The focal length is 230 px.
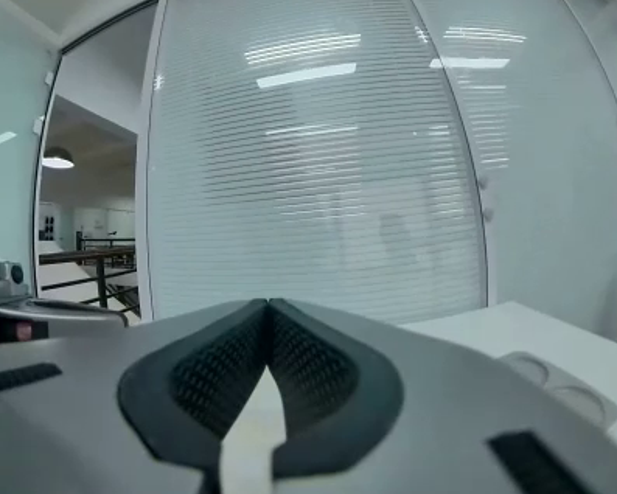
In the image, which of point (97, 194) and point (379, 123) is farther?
point (97, 194)

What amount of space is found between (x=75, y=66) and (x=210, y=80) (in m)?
1.66

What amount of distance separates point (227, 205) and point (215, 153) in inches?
7.06

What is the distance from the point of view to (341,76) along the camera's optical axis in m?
0.61

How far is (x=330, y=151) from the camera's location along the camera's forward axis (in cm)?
64.6

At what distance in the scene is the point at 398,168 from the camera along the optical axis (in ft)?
2.11

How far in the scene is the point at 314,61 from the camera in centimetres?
60.5

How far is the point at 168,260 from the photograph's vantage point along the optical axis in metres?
0.71

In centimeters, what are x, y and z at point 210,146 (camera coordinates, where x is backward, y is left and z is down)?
(-65.8, 31.2, -31.5)

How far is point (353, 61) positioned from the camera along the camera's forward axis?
0.60 m

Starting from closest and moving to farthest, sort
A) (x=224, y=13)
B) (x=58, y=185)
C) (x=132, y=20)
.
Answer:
(x=224, y=13)
(x=132, y=20)
(x=58, y=185)

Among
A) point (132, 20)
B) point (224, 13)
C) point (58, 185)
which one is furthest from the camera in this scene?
point (58, 185)

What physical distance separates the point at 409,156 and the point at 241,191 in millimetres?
511

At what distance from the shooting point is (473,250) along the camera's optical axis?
2.183 feet

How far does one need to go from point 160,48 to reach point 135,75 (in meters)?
1.54

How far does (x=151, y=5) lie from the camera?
0.64m

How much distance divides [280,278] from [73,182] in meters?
3.64

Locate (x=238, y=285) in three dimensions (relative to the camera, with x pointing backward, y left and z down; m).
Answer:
(-0.712, 0.210, 0.122)

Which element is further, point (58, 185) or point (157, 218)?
point (58, 185)

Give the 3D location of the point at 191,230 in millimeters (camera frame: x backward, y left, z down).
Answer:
(-697, 372, -41)

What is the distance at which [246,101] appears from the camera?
63.3 cm

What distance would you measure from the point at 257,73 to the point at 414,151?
55.9 cm

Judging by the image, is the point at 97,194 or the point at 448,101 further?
the point at 97,194
